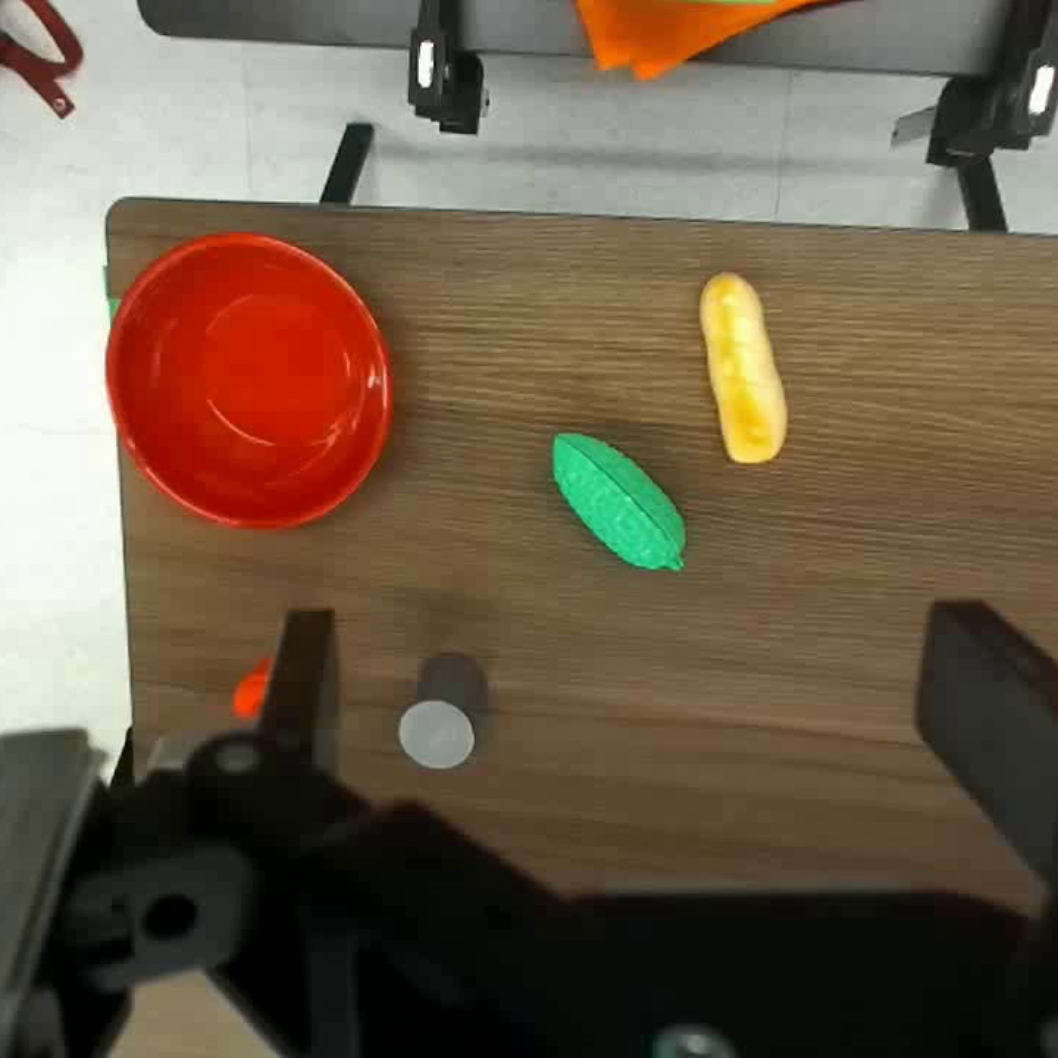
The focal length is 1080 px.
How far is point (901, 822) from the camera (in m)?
0.650
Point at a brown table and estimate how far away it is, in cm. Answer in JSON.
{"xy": [1042, 487], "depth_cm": 57.2}
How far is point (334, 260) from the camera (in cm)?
59.9
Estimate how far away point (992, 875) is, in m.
0.651
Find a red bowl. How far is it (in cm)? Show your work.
Pixel: (250, 379)
Opposite edges: (249, 234), (249, 528)
Apparent size = 528 - 234 = 294 px
True size: about 16.2 cm
Depth = focal length * true size / apparent size = 1080 * 16.2 / 294 = 59.5 cm
